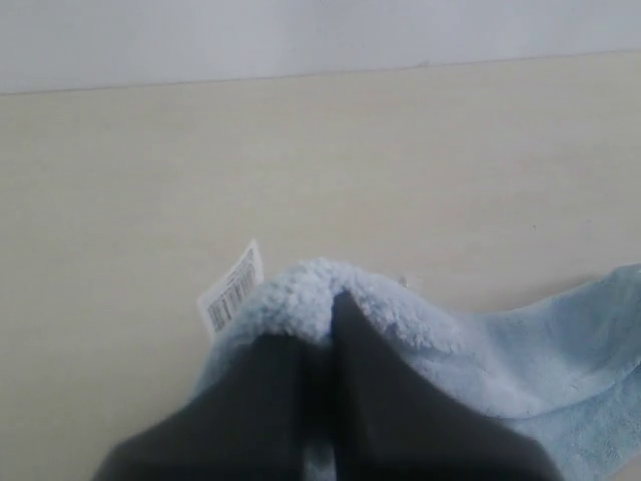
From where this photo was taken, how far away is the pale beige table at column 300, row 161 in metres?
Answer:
0.635
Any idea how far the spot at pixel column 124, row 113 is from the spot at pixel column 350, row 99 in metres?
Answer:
0.317
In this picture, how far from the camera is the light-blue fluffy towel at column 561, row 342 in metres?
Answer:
0.433
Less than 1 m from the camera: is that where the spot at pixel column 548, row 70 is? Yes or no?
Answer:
yes
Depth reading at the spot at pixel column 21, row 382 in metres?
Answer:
0.442
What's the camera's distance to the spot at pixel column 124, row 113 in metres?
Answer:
0.681
